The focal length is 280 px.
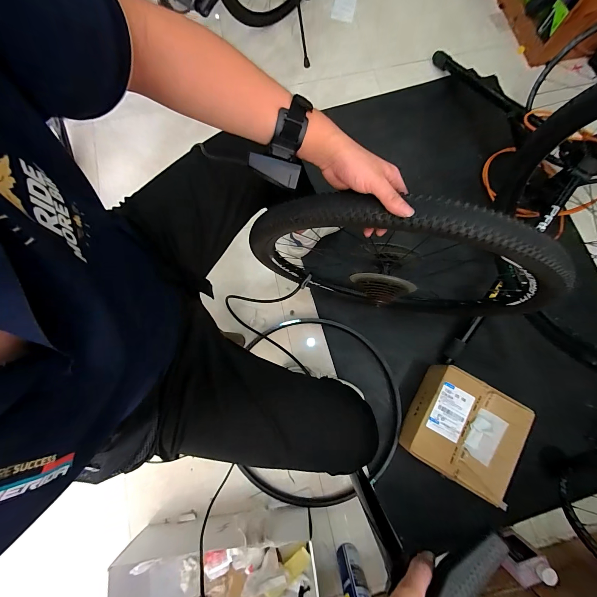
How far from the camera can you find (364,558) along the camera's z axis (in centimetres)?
89.4

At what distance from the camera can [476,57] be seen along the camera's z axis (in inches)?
50.67

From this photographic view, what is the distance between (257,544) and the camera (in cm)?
69.1

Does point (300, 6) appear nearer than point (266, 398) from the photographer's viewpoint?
No

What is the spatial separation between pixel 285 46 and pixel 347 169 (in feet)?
4.428

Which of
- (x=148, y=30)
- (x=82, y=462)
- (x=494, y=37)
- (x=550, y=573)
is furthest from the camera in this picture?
(x=494, y=37)

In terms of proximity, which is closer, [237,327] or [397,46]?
[237,327]

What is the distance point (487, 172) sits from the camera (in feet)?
3.674

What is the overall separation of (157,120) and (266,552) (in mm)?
1630

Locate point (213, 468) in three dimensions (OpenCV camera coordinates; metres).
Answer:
(-0.295, 0.592, 0.970)

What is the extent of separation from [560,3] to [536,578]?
78.52 inches

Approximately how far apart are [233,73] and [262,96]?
0.034 m

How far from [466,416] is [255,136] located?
34.94 inches

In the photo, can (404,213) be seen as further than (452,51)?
No

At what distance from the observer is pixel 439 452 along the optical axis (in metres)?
0.775

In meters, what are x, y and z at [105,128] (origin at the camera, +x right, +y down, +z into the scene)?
(-0.814, -0.718, 1.180)

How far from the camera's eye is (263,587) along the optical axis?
2.596 ft

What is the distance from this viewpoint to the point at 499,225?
1.158 feet

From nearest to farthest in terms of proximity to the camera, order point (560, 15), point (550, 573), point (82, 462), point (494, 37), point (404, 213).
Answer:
point (82, 462), point (404, 213), point (550, 573), point (560, 15), point (494, 37)

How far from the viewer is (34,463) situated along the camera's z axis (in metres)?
0.175

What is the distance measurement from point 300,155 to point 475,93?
1.251 meters

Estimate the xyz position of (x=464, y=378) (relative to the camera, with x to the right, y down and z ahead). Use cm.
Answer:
(48.7, 23.5, 81.8)

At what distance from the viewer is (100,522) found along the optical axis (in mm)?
872
